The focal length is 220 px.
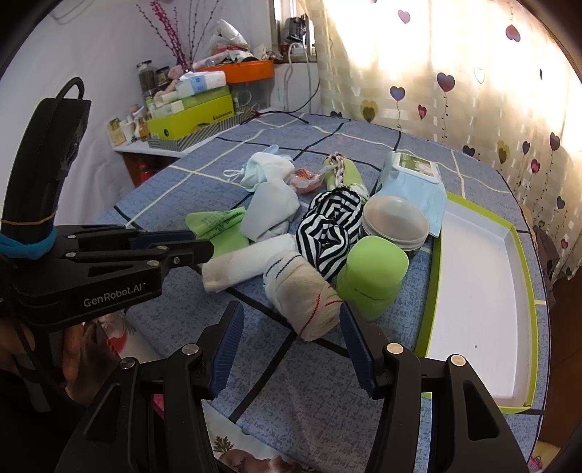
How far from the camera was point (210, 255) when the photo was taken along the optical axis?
17.1cm

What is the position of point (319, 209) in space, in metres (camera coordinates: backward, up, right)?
(-0.258, 0.045, 0.035)

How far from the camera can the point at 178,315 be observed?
0.645ft

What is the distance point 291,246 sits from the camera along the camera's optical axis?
0.734ft

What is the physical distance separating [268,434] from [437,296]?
17.8 cm

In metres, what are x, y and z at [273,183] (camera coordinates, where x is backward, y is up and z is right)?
(-0.259, 0.076, -0.020)

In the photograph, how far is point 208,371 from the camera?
67 mm

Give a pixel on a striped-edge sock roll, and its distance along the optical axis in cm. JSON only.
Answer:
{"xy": [304, 295], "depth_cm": 16.7}

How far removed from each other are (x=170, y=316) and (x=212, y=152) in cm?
40.1

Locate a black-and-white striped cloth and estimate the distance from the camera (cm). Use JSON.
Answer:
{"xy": [329, 233], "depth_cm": 21.8}

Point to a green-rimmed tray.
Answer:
[484, 291]

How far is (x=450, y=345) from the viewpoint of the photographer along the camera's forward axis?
0.158 meters

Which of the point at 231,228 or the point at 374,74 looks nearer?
the point at 231,228

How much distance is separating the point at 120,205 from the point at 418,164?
52.7 cm

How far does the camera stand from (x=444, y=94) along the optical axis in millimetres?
443

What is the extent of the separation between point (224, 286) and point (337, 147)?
385mm

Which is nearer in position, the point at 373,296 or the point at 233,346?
the point at 233,346

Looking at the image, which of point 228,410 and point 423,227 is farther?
point 423,227

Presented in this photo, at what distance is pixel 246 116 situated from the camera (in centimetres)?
65.3

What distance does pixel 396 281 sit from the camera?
0.150 metres
